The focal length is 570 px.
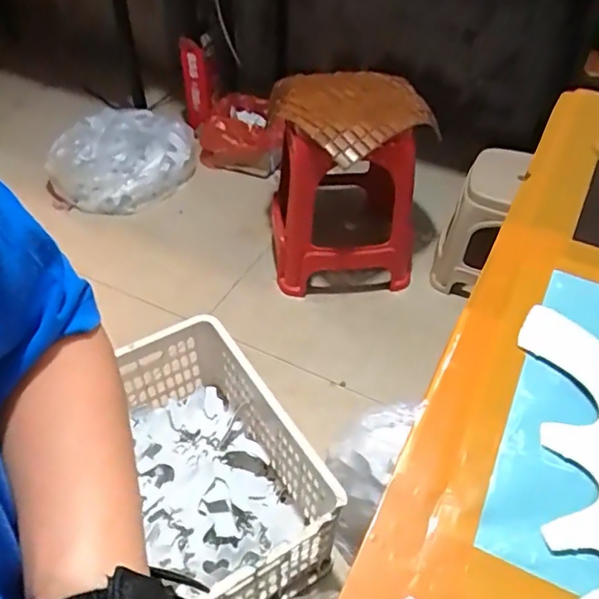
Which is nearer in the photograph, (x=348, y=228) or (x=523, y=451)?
(x=523, y=451)

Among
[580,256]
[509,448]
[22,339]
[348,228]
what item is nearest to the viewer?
[22,339]

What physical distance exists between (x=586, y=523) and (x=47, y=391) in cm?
27.8

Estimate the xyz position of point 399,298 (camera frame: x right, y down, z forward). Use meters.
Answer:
(0.249, -0.003, 1.432)

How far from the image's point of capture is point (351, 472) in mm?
925

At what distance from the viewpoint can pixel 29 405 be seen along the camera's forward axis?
0.939 feet

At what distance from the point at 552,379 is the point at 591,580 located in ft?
0.372

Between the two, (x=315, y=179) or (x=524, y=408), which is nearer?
(x=524, y=408)

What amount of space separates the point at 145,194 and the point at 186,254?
205mm

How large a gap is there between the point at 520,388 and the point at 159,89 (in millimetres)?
1918

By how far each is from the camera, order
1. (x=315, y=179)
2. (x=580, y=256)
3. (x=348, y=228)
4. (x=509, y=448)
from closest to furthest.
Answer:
(x=509, y=448) → (x=580, y=256) → (x=315, y=179) → (x=348, y=228)

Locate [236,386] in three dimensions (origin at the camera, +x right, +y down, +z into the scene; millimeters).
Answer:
(-117, 163, 1068)

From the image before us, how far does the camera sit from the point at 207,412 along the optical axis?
113.7 cm

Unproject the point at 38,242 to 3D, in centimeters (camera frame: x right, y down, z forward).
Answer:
(-13.1, -2.9, 28.7)

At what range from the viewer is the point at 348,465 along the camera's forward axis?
931 millimetres

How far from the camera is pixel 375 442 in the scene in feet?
2.985

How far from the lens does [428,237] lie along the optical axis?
1607mm

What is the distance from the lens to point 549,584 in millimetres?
265

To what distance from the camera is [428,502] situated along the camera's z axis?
29.4cm

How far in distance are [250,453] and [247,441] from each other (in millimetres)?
22

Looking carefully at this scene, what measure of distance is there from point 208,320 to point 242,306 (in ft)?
1.550

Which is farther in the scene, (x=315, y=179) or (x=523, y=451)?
(x=315, y=179)

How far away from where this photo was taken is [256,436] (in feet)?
3.530
